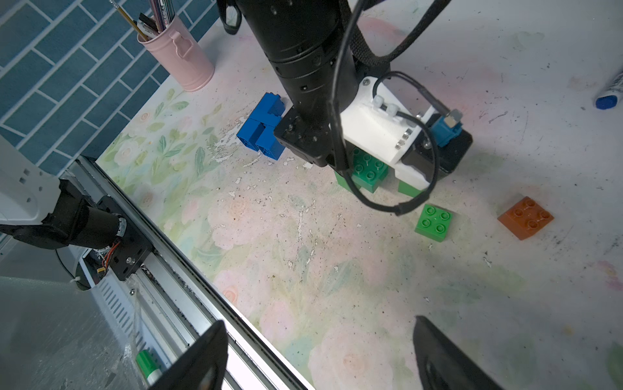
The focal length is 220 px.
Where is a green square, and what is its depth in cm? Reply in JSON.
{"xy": [433, 224], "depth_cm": 26.0}
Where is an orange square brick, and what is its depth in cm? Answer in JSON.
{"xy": [526, 217], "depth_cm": 23.5}
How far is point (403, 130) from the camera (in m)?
0.155
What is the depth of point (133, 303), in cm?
36.1
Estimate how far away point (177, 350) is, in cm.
31.1
